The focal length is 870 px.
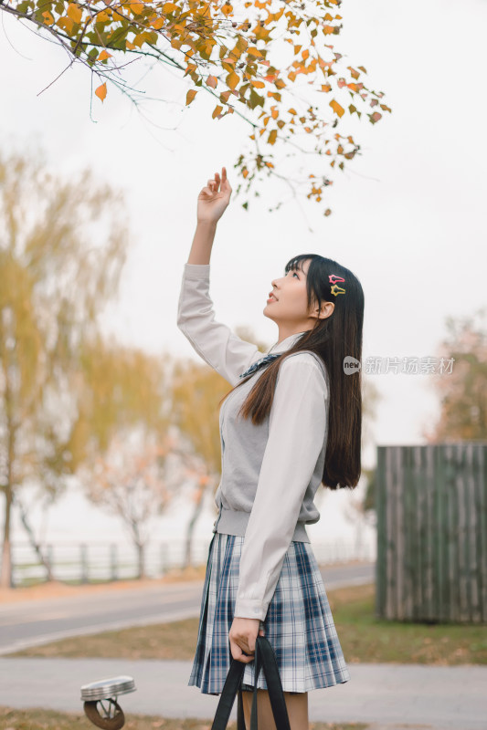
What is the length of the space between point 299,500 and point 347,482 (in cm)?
40

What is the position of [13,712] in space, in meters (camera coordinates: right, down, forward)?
(-1.43, 2.16, 5.44)

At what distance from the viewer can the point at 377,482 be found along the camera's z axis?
33.0 feet

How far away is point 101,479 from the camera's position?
26.1 m

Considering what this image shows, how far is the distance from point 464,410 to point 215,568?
18.8 meters

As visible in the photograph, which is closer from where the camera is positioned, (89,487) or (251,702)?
(251,702)

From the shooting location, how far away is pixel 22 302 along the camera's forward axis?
713 inches

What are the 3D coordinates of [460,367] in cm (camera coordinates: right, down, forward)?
(519, 5, 2094)

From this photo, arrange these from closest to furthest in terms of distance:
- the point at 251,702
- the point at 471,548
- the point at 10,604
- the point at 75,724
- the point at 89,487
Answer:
the point at 251,702 < the point at 75,724 < the point at 471,548 < the point at 10,604 < the point at 89,487

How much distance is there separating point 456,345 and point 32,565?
11.4 m

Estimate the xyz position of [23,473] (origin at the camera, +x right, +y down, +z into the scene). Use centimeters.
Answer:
(-476, 234, 1889)

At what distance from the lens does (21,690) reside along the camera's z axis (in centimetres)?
633

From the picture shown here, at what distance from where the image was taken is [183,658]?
8.00 metres

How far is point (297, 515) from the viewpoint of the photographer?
93.3 inches

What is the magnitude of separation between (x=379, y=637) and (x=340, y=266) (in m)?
6.95

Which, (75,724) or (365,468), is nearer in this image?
(75,724)

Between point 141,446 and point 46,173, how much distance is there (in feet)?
33.2

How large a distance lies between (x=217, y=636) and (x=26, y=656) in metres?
6.34

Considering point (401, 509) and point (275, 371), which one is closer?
point (275, 371)

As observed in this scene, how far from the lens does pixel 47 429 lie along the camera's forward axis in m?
18.9

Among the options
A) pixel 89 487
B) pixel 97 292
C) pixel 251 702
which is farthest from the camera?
pixel 89 487

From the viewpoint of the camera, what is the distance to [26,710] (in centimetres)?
550

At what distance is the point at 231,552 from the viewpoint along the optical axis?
8.25 ft
